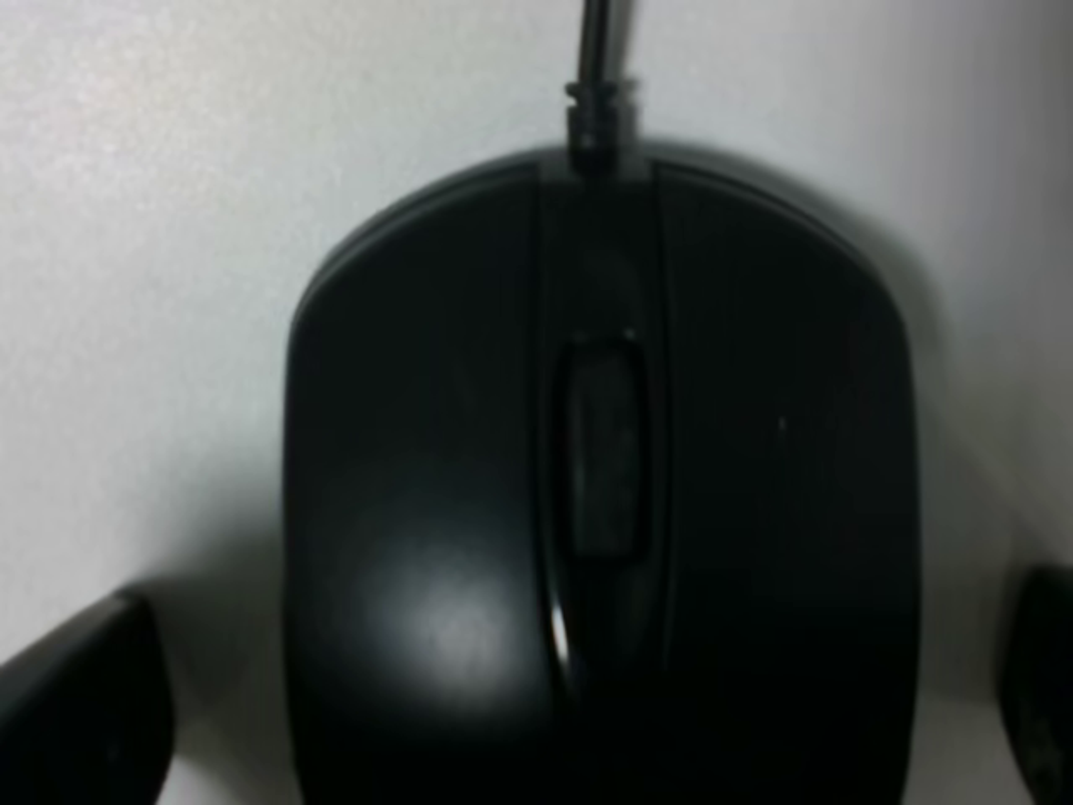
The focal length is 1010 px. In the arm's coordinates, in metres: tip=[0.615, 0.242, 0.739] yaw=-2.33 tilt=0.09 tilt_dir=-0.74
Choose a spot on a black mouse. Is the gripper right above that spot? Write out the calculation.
Black mouse: pixel (601, 440)
Going straight down, the gripper lands at: (573, 656)
Error right in the image ≈ 0.002 m
Error up in the image ≈ 0.035 m
Image right, in the arm's axes = (cos(yaw), sin(yaw)) = (cos(-2.33), sin(-2.33)) = (-0.688, -0.725)
Image up, in the arm's axes = (-sin(yaw), cos(yaw)) = (0.725, -0.688)
Move = error right × image right + error up × image up = 0.002 × (-0.688, -0.725) + 0.035 × (0.725, -0.688) = (0.024, -0.026) m
Goal = tip + move = (0.615, 0.242) + (0.024, -0.026) = (0.639, 0.216) m
Distance to move = √(0.024² + (-0.026)²) = 0.035 m
Lined up (within 0.02 m)? 0.035 ≥ 0.02, so no
